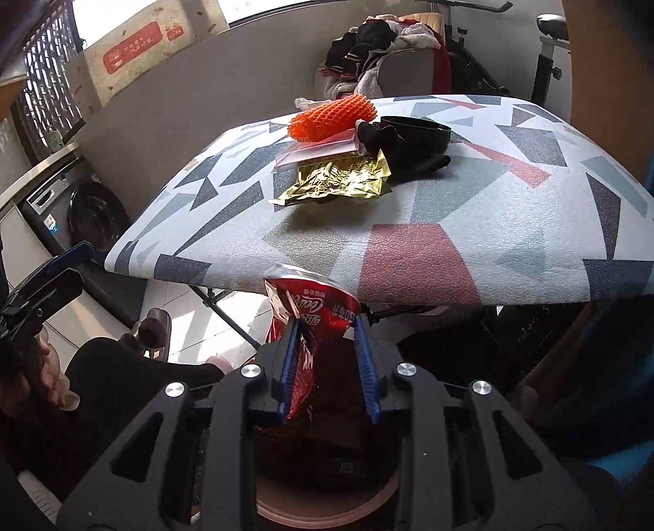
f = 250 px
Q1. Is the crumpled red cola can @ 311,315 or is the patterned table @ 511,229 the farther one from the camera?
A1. The patterned table.

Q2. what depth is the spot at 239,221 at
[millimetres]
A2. 273 millimetres.

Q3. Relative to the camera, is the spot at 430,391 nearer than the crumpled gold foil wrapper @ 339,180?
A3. Yep.

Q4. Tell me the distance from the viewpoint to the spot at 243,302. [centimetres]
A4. 86.5 centimetres.

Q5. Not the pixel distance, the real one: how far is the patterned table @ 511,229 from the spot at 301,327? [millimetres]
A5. 171 millimetres.

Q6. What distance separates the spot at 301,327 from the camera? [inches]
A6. 4.6 inches.

